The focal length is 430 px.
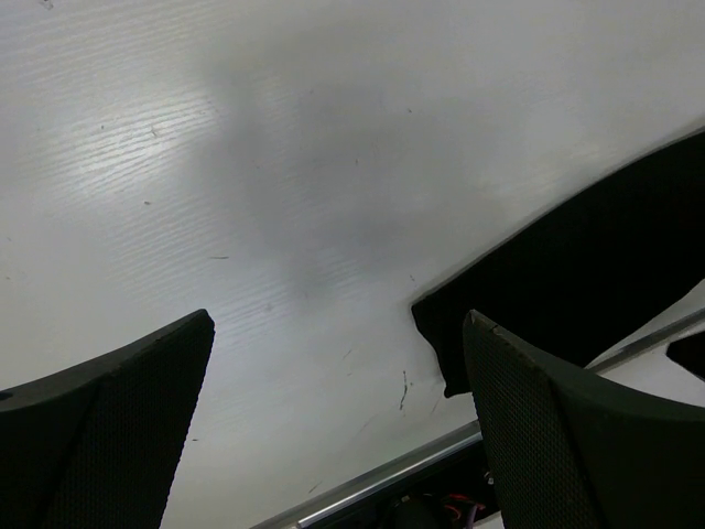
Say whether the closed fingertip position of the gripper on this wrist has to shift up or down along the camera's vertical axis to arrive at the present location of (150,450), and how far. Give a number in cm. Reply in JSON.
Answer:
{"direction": "down", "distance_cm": 2.7}

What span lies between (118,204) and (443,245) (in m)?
0.23

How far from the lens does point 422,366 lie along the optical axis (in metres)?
0.37

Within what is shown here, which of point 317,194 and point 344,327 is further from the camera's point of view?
point 344,327

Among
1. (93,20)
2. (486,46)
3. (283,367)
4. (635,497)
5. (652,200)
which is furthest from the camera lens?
(652,200)

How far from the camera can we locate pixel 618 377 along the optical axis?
43.7 cm

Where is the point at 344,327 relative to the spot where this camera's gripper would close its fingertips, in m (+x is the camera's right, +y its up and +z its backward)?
(0.000, -0.030, -0.192)

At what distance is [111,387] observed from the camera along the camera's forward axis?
0.285ft

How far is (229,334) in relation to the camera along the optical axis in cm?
31.9

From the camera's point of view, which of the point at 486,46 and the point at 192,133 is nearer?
the point at 192,133

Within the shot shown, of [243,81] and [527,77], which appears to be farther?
[527,77]

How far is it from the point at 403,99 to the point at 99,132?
0.630ft

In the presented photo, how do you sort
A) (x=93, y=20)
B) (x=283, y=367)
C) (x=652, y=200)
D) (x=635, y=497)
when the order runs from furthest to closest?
(x=652, y=200) → (x=283, y=367) → (x=93, y=20) → (x=635, y=497)

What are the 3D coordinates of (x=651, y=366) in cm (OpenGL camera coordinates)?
(31.0, -10.1, -44.4)

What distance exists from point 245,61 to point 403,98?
0.345 feet

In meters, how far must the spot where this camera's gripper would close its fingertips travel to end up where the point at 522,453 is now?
0.07

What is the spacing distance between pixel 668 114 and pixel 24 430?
0.45 m

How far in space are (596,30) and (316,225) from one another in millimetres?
247

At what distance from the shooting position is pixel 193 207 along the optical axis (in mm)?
283

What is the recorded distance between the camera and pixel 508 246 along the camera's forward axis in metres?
0.35

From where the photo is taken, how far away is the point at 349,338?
346 millimetres

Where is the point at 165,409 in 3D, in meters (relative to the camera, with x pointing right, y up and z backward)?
(-0.049, -0.037, -0.112)

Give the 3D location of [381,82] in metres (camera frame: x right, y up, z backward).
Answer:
(0.019, 0.123, -0.285)

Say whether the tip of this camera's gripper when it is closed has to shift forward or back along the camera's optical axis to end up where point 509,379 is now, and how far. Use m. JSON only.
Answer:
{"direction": "back", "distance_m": 0.046}

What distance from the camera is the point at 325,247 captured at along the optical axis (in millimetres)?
315

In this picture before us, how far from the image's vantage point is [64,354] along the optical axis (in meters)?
0.29

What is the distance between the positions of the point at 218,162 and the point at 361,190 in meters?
0.10
